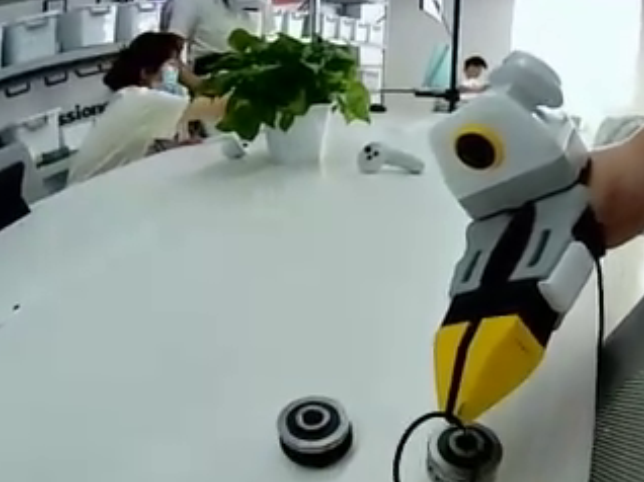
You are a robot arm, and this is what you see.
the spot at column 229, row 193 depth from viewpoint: 74.3 cm
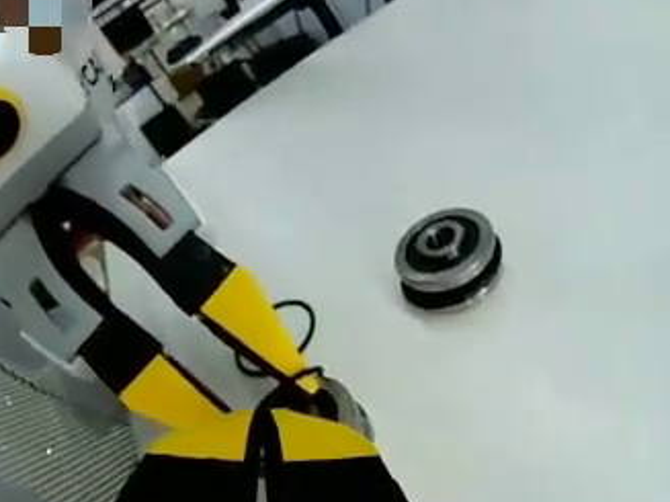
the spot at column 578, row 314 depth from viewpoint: 13.5 cm
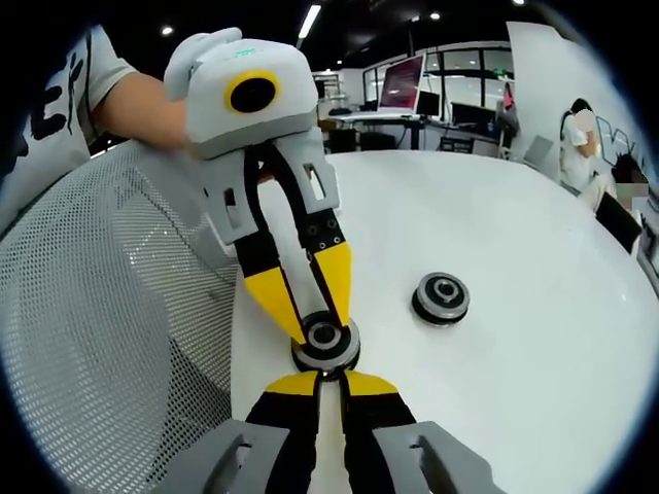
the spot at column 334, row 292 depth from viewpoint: 12.2 cm
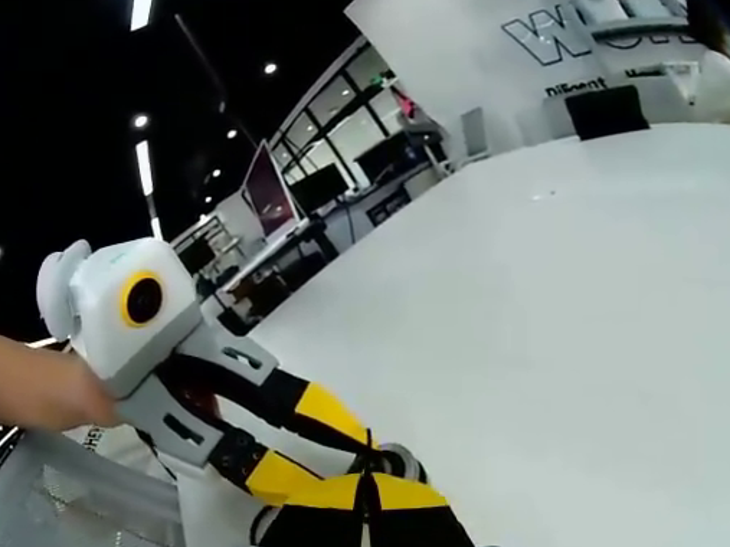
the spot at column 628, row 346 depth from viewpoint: 12.0 cm
